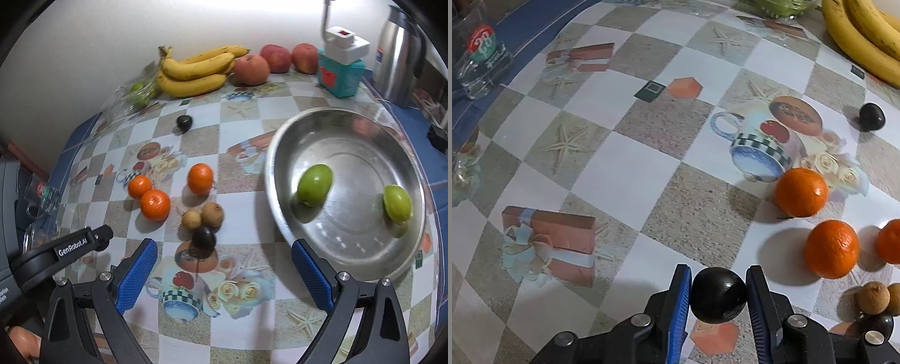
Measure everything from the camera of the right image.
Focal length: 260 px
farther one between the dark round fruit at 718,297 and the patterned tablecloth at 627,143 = patterned tablecloth
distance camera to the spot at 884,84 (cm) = 23.4
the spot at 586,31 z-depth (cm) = 27.9
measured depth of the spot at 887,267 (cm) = 15.0
